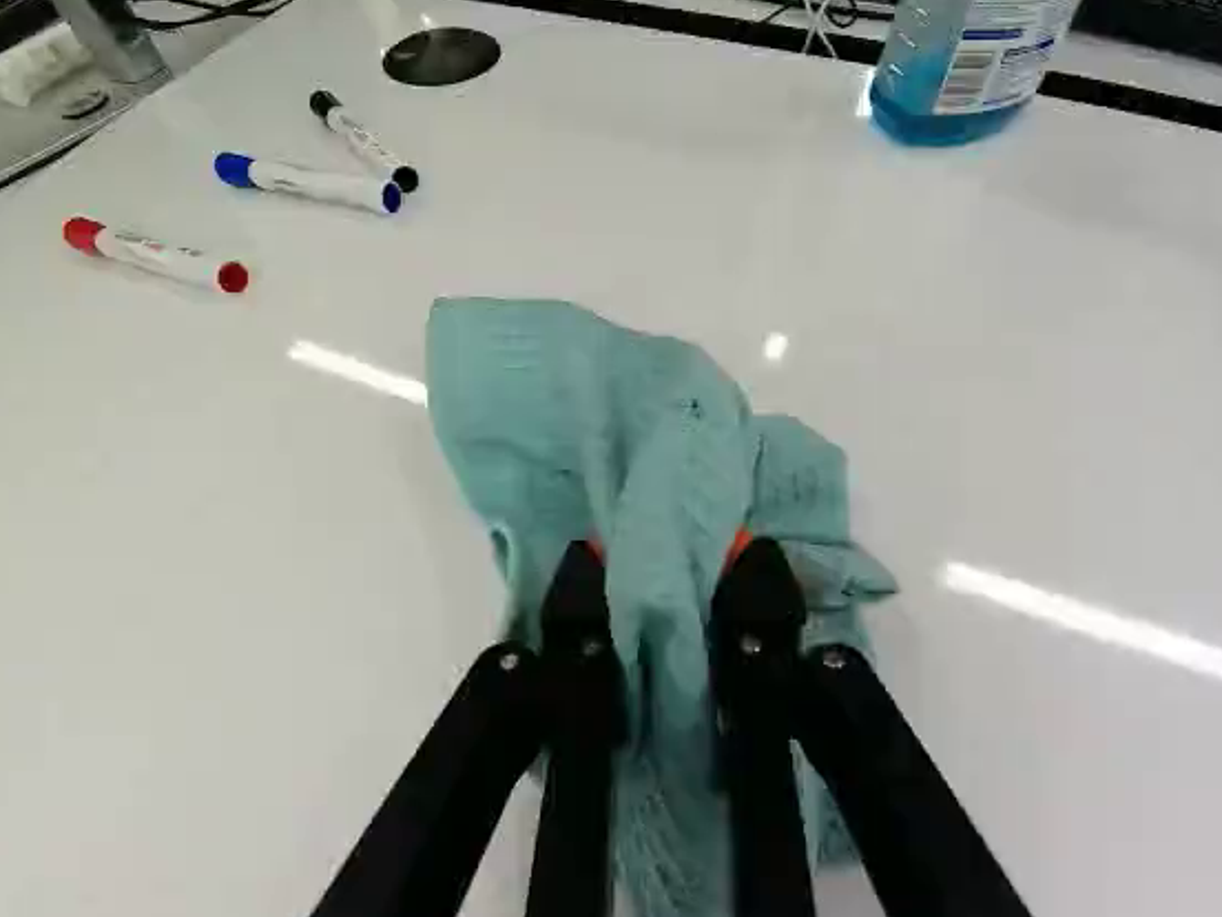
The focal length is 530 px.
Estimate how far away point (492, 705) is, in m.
0.113
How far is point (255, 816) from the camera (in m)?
0.164
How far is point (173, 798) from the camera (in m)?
0.165
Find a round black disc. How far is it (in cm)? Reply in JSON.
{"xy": [437, 56], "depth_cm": 40.6}
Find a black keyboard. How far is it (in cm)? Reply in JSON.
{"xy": [1136, 5], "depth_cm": 39.7}
